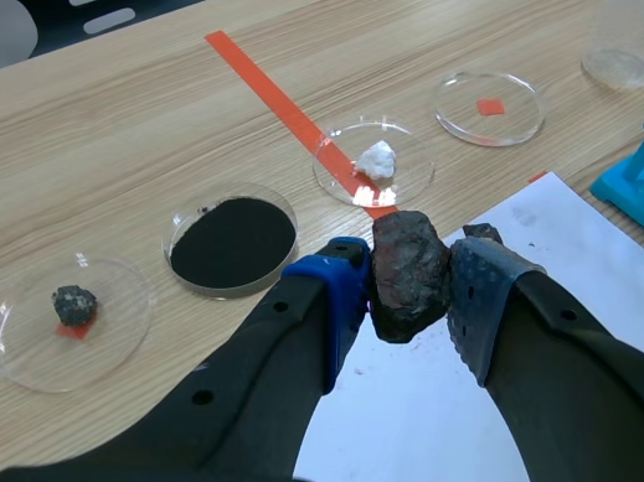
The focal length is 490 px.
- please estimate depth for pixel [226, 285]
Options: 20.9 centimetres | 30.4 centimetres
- 30.4 centimetres
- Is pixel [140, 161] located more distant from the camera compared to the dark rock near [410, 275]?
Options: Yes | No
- Yes
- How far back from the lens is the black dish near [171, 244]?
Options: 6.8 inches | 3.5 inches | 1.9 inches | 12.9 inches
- 12.9 inches
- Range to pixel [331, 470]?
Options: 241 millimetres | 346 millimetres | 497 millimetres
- 241 millimetres
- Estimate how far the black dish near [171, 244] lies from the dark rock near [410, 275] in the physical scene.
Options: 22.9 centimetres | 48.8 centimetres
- 22.9 centimetres
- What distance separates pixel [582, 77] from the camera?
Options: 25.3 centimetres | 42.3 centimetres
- 42.3 centimetres
